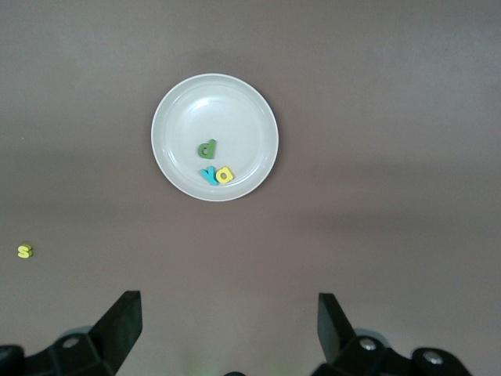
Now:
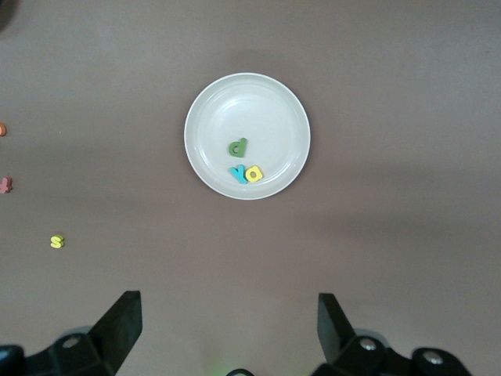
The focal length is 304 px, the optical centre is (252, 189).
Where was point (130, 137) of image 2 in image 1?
[97, 141]
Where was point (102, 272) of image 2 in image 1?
[74, 280]
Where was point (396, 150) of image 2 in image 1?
[364, 147]
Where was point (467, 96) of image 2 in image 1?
[430, 93]
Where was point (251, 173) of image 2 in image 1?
[222, 174]
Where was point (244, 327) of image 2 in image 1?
[222, 330]
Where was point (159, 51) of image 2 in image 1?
[122, 53]
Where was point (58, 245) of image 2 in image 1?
[26, 255]
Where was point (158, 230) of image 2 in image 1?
[130, 235]
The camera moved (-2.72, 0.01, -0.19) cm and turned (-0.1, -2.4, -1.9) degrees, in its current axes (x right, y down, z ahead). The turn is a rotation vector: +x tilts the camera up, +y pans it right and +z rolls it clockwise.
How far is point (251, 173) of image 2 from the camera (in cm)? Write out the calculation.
Same point in image 1: (222, 174)
Lens distortion: small
Without the rotation = (222, 174) rotated by (0.1, 2.4, 1.9) degrees = (235, 173)
Disparity in x = 235 - 251 = -16 px
Pixels from centre = 235 - 252 = -17 px
Depth = (focal length * move right - pixels from centre * move ahead) / disparity = (304 * (-2.72) - (-17) * (-0.19)) / (-16) = (-826.88 - 3.23) / (-16) = -830.11 / (-16) = 51.9 cm
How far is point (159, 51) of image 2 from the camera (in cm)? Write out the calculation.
Same point in image 1: (122, 53)
Lens distortion: small
Without the rotation = (122, 53) rotated by (0.1, 2.4, 1.9) degrees = (141, 51)
Disparity in x = 141 - 159 = -18 px
Pixels from centre = 141 - 252 = -111 px
Depth = (focal length * move right - pixels from centre * move ahead) / disparity = (304 * (-2.72) - (-111) * (-0.19)) / (-18) = (-826.88 - 21.09) / (-18) = -847.97 / (-18) = 47.1 cm
